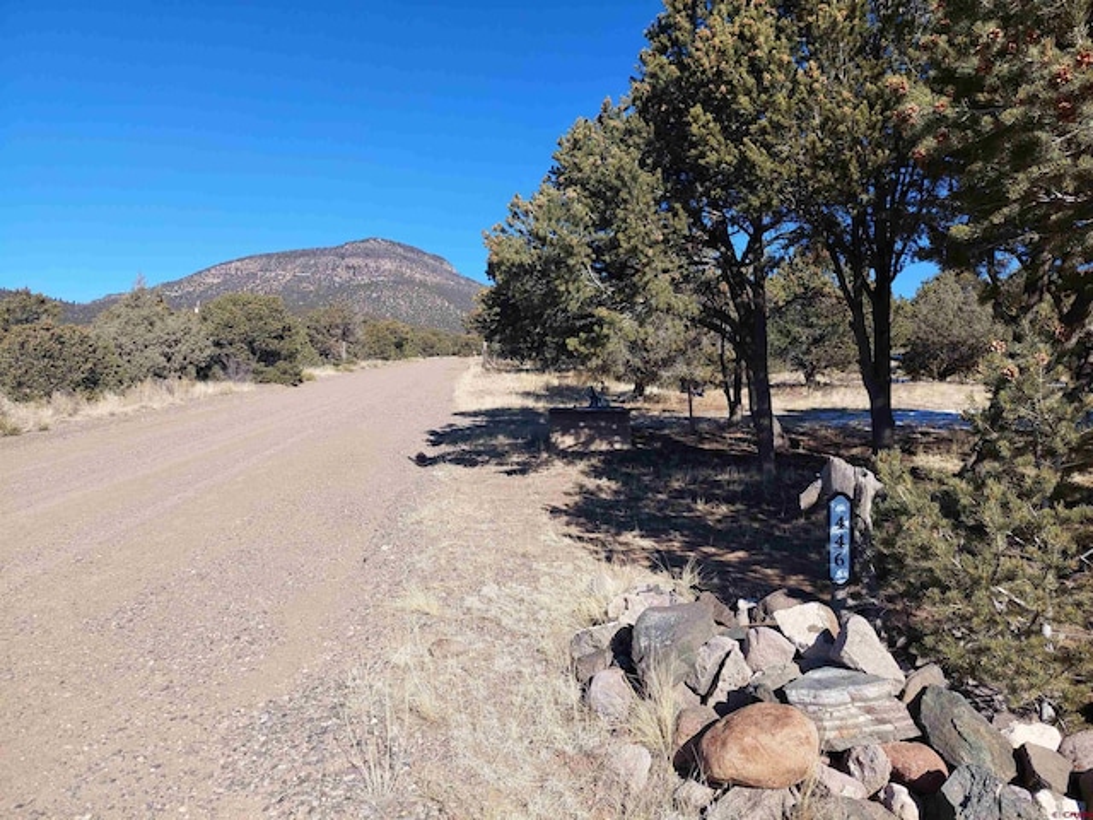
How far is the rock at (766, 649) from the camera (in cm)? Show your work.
Edge pixels: (744, 649), (796, 649)
Actual size ≈ 32.0 cm
Apparent size = 796 - 744 = 52 px
Focal length ≈ 710 px
Depth = focal length × actual size / apparent size = 710 × 32.0 / 52 = 436.9 cm
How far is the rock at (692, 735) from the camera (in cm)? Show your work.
Edge pixels: (708, 707), (676, 769)
Actual size ≈ 38.0 cm
Apparent size = √((708 - 676)² + (769 - 707)²) = 70 px
Depth = focal length × actual size / apparent size = 710 × 38.0 / 70 = 385.4 cm
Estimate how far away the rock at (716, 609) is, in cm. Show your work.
Edge pixels: (700, 593), (735, 626)
Actual size ≈ 34.9 cm
Apparent size = √((735 - 700)² + (626 - 593)²) = 48 px
Depth = focal length × actual size / apparent size = 710 × 34.9 / 48 = 516.2 cm
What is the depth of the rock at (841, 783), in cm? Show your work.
Edge pixels: (815, 773), (867, 797)
Actual size ≈ 27.0 cm
Apparent size = √((867 - 815)² + (797 - 773)²) = 57 px
Depth = focal length × actual size / apparent size = 710 × 27.0 / 57 = 336.3 cm
